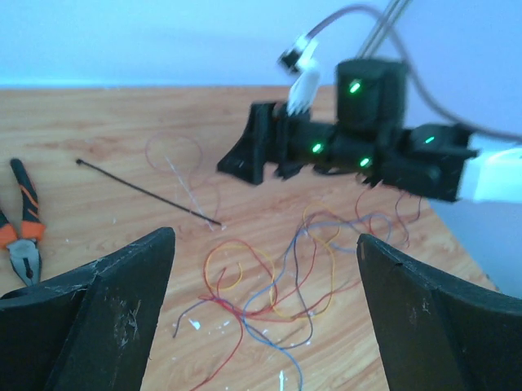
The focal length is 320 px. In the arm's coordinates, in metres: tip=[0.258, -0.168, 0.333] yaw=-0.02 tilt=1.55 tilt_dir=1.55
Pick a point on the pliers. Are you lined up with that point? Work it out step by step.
Pliers: pixel (24, 254)
Going straight down, the gripper lands at: (180, 368)
Error right in the image ≈ -0.210 m
Error up in the image ≈ 0.102 m
Image right, in the arm's axes = (cos(yaw), sin(yaw)) = (cos(-0.02), sin(-0.02)) = (1.000, -0.020)
Image up, in the arm's axes = (-sin(yaw), cos(yaw)) = (0.020, 1.000)
Move = error right × image right + error up × image up = -0.210 × (1.000, -0.020) + 0.102 × (0.020, 1.000) = (-0.208, 0.106) m
New position = tip + move = (0.258, -0.168) + (-0.208, 0.106) = (0.050, -0.062) m
Distance to move = √((-0.208)² + 0.106²) = 0.233 m
Lined up (within 0.02 m)? 0.233 ≥ 0.02, so no
